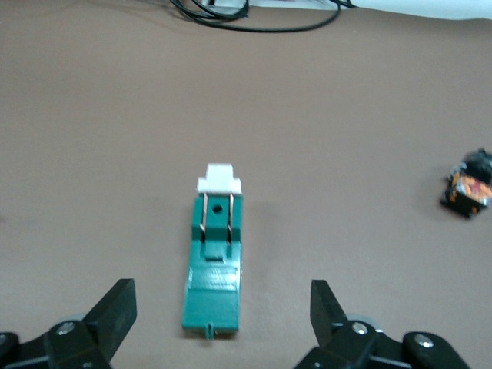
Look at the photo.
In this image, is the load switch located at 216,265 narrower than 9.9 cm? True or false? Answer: True.
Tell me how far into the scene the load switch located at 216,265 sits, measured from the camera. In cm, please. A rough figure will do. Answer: I'd estimate 24 cm.
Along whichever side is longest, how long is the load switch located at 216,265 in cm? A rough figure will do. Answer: 14 cm end to end.
